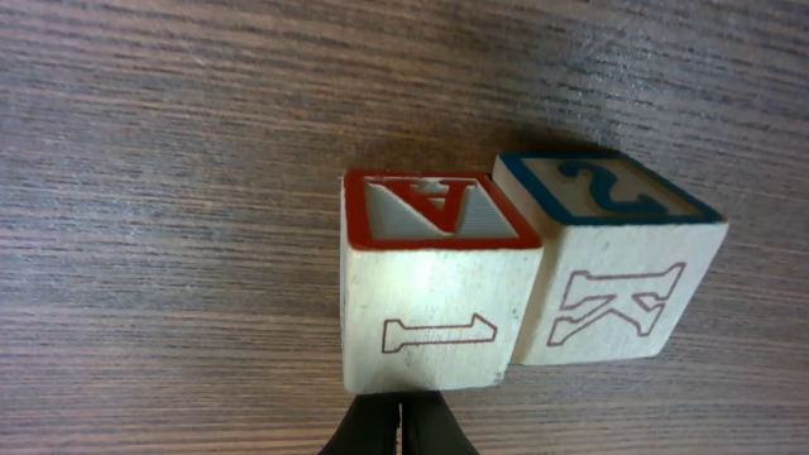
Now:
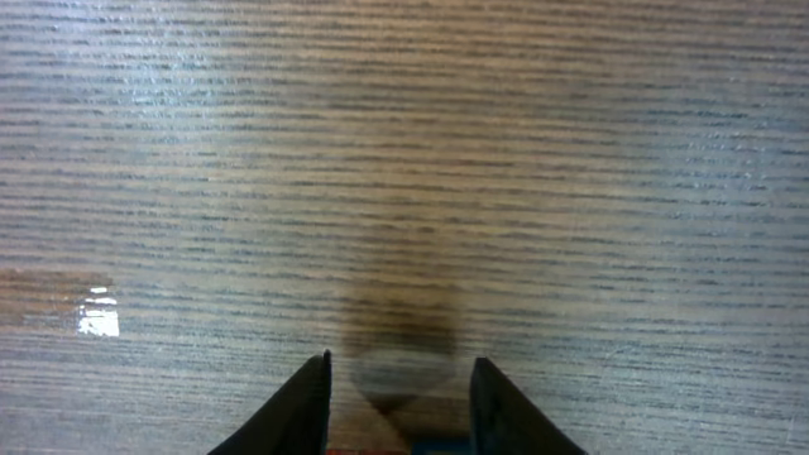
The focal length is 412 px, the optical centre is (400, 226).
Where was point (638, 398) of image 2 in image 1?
[777, 103]
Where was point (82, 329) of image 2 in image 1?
out of view
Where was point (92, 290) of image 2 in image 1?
out of view
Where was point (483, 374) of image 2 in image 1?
on the gripper
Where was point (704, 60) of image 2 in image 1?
out of view
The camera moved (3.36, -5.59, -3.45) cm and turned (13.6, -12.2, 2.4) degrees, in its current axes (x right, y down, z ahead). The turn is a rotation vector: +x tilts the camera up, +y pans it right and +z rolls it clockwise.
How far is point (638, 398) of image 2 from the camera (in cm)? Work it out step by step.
Same point in image 1: (777, 103)
Lens distortion: small
Corrected for the turn = (777, 103) rotated by (-13.6, 12.2, -2.4) degrees = (945, 166)
Parallax in x = 945 - 638 = 307 px
Pixels from centre = 945 - 400 = 545 px
Depth = (focal length · move right - pixels from centre · move ahead) / parallax = (412 · 3.36 - 545 · (-3.45)) / 307 = (1384.32 - (-1880.25)) / 307 = 3264.57 / 307 = 10.6 cm
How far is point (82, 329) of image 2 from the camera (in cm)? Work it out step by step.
Same point in image 1: out of view, so can't triangulate
Depth ≈ 10.7 cm
